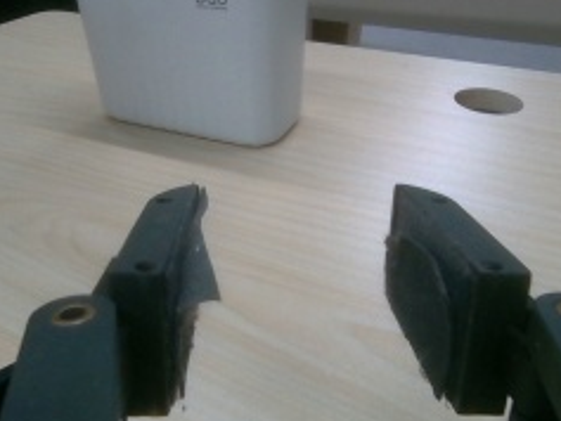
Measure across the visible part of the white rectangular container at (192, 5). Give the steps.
Real size ≈ 14.5 cm
Edge pixels: (87, 37), (305, 47)
Apparent size = sqrt((305 - 87)^2 + (47 - 37)^2) = 218 px
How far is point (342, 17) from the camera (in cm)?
165.8
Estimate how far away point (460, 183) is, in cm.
29.7
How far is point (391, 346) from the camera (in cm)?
20.3
